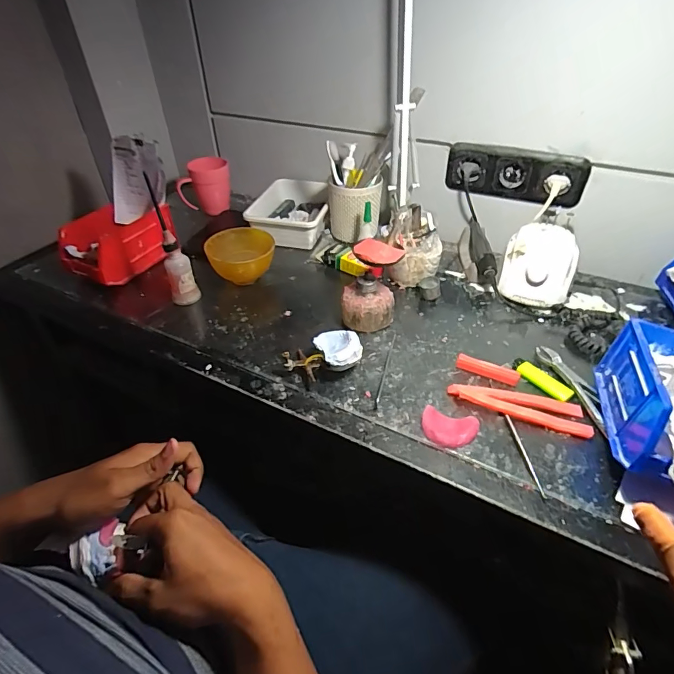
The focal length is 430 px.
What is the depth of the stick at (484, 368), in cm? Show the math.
Endpoints: (456, 359), (519, 380)
Actual size ≈ 8.7 cm
Size in the image = √((519 - 456)² + (380 - 359)²) = 66 px
Distance from the camera = focal length · actual size / size in the image = 430 · 8.7 / 66 = 56.7 cm
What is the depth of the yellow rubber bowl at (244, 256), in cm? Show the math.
Endpoints: (203, 249), (275, 249)
Actual size ≈ 12.0 cm
Size in the image = 275 - 203 = 72 px
Distance from the camera = focal length · actual size / size in the image = 430 · 12.0 / 72 = 71.7 cm
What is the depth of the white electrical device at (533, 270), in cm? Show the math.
Endpoints: (550, 223), (529, 306)
Actual size ≈ 13.8 cm
Size in the image = √((550 - 529)² + (306 - 223)²) = 86 px
Distance from the camera = focal length · actual size / size in the image = 430 · 13.8 / 86 = 69.0 cm
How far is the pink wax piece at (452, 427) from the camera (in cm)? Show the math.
Endpoints: (421, 418), (478, 432)
Actual size ≈ 6.8 cm
Size in the image = √((478 - 421)² + (432 - 418)²) = 59 px
Distance from the camera = focal length · actual size / size in the image = 430 · 6.8 / 59 = 49.6 cm
